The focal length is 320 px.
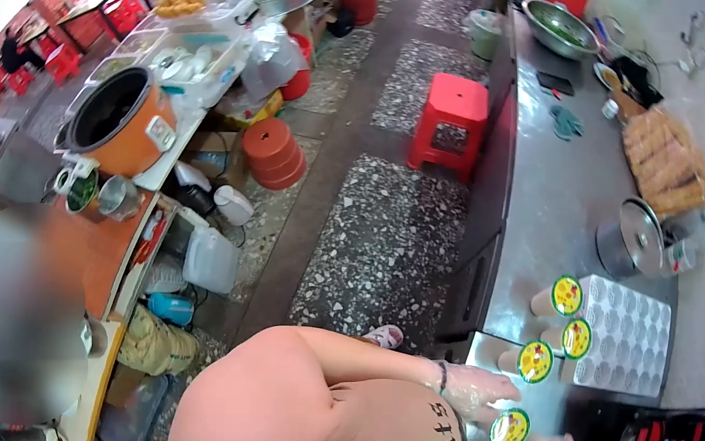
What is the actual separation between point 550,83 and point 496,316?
0.904 m

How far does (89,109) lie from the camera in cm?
75.9

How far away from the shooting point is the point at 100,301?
76.1 centimetres

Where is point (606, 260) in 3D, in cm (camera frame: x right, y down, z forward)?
(70.9, 8.7, 67.0)

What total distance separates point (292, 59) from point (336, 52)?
1.095 metres

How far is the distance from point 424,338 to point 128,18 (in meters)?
4.337

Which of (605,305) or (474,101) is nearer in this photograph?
(605,305)

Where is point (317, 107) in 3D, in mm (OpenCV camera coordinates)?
(-205, -714, 1906)

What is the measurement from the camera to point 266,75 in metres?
1.165

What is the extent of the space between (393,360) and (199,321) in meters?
1.411

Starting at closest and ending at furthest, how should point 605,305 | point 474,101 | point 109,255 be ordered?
point 605,305 → point 109,255 → point 474,101

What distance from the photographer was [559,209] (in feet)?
2.458

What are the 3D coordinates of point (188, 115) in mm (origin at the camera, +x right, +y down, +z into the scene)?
(-552, -376, 951)

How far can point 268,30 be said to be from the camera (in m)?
1.079

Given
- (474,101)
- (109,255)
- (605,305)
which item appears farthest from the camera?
(474,101)

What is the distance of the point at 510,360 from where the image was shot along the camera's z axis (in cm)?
61.4

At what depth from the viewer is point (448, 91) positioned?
133.5cm

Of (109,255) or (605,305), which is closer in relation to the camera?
(605,305)

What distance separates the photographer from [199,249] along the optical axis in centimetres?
121.6

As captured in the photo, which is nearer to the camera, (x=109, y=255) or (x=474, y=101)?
(x=109, y=255)

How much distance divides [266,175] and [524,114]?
1.237 m

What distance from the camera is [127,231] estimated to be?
839mm

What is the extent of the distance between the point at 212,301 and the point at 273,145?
0.842 m
